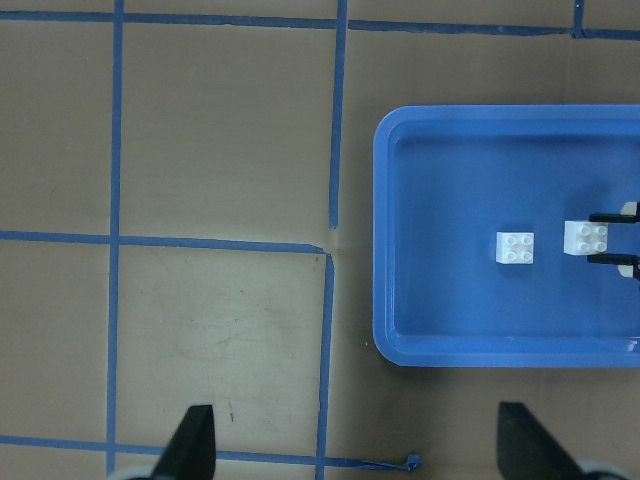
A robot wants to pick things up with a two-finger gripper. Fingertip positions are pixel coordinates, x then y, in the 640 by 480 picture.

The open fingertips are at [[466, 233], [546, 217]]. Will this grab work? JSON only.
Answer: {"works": false, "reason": "slips"}

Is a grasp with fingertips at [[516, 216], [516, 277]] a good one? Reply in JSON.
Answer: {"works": true}

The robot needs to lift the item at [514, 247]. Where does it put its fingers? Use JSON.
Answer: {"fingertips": [[484, 246], [537, 247]]}

